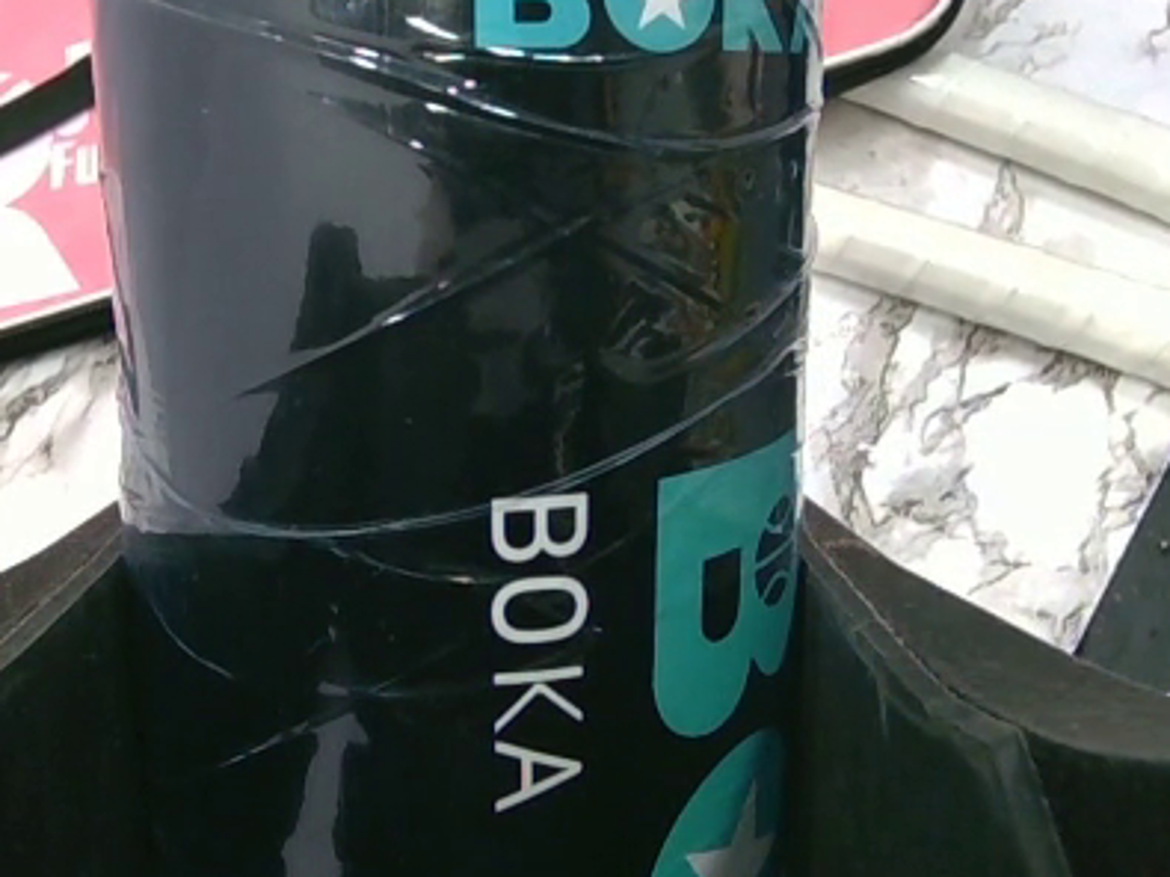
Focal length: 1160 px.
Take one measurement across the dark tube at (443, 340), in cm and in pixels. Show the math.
Physical span ~ 5.6 cm
Edges: (122, 340), (801, 340)
Span in pixels = 801 - 122 = 679 px
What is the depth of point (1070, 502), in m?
0.322
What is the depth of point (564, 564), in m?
0.088
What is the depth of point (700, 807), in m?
0.097
